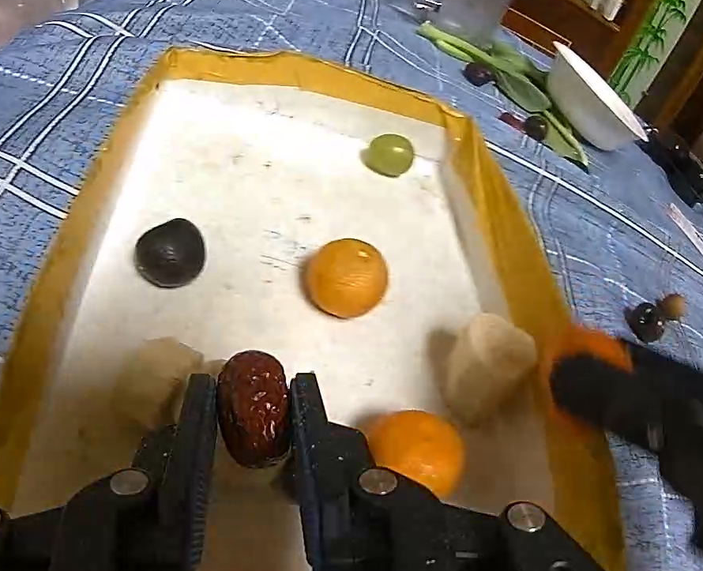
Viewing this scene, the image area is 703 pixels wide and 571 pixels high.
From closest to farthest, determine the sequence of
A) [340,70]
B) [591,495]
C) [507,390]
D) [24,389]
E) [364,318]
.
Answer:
[24,389] → [591,495] → [507,390] → [364,318] → [340,70]

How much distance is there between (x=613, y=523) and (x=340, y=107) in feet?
0.807

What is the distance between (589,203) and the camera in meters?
0.347

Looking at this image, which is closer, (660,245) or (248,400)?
(248,400)

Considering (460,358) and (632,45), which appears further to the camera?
(632,45)

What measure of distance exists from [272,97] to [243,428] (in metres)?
0.205

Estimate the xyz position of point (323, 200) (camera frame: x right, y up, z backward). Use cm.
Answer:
(-1.4, 4.3, -24.5)

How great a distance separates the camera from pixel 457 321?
232 millimetres

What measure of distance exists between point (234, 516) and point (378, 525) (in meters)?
0.080

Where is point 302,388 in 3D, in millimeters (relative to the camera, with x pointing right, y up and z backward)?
(-11, -25, -115)

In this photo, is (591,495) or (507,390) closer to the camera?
(591,495)

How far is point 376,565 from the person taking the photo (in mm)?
71

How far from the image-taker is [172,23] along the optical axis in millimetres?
279

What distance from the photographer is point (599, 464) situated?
0.153 metres

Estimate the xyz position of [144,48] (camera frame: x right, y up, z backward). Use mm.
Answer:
(-123, 147, -254)

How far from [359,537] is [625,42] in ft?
4.479

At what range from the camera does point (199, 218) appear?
0.673 feet

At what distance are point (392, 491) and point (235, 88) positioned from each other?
23.5 centimetres

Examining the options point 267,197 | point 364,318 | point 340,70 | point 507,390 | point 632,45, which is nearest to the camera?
point 507,390

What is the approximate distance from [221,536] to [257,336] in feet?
0.254

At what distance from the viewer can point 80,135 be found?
19.8 centimetres

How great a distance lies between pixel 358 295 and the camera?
19.0 centimetres

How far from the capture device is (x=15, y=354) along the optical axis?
0.102 meters
